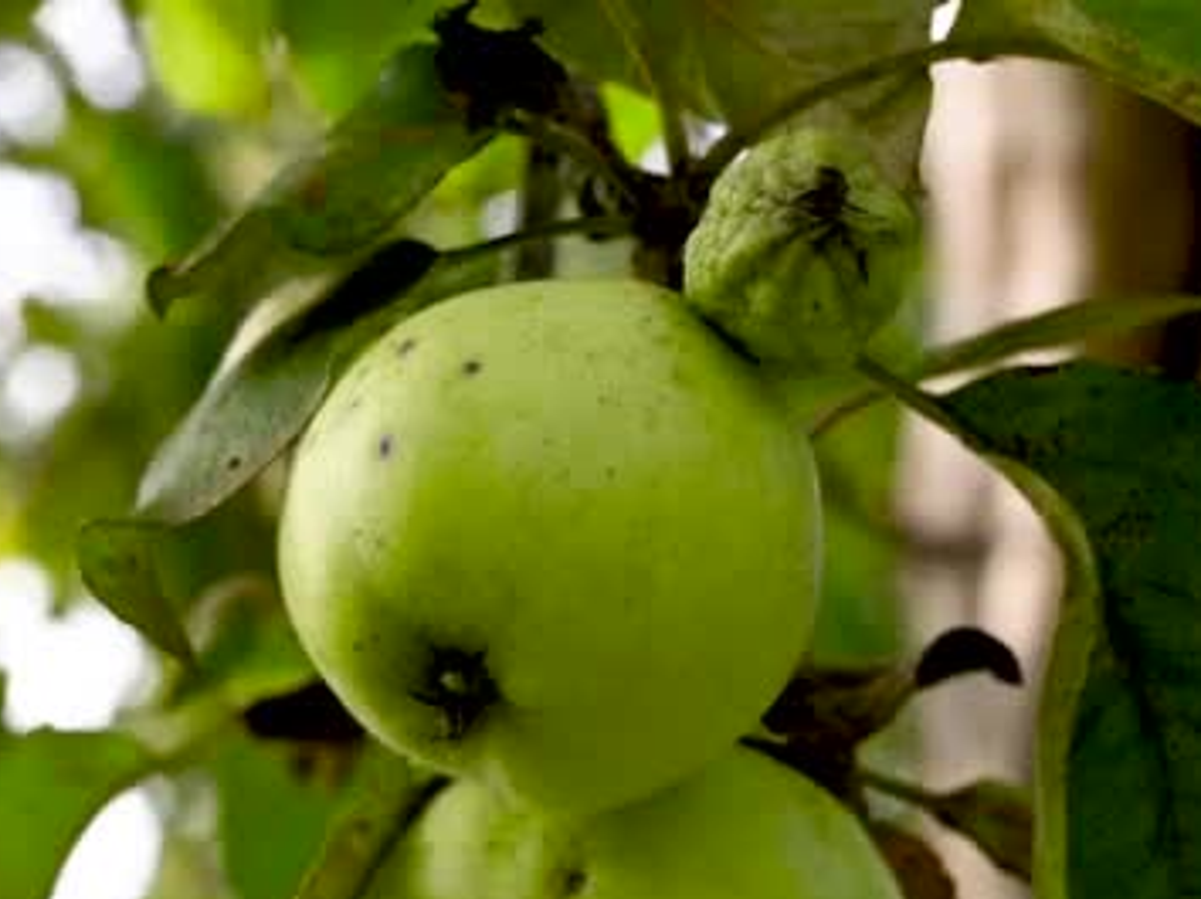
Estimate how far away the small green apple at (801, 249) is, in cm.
112.1
